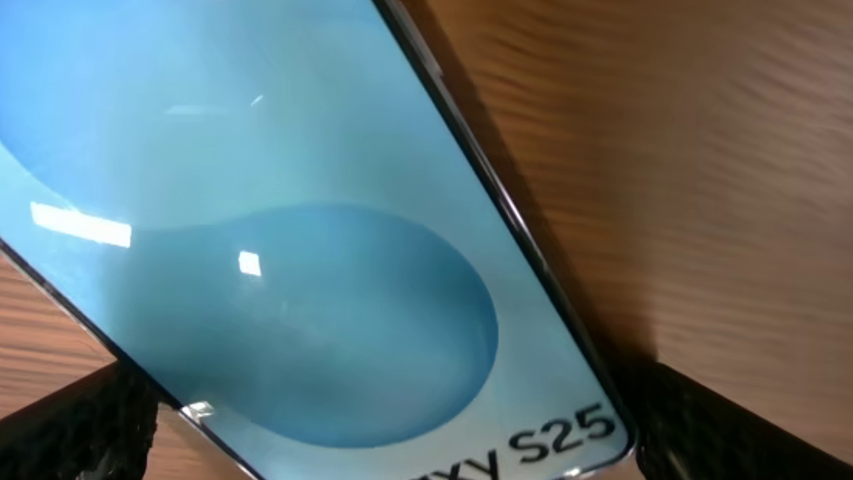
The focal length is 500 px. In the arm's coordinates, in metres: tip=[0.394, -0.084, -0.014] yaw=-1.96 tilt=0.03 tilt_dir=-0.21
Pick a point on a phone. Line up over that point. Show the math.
Phone: pixel (184, 126)
Spot straight below the gripper: (396, 385)
Gap right in the picture ~ -0.031 m
Gap up in the picture ~ 0.050 m
Picture right, in the arm's axes = (cos(yaw), sin(yaw)) = (cos(-1.96), sin(-1.96)) = (-0.379, -0.925)
Picture up, in the arm's axes = (-sin(yaw), cos(yaw)) = (0.925, -0.379)
Move = gap right * picture right + gap up * picture up = -0.031 * (-0.379, -0.925) + 0.050 * (0.925, -0.379) = (0.058, 0.010) m
Target = tip + move = (0.394, -0.084) + (0.058, 0.010) = (0.452, -0.074) m
Distance to move = sqrt(0.058**2 + 0.010**2) = 0.059 m
Lined up before moving (within 0.02 m)? 0.059 >= 0.02, so no
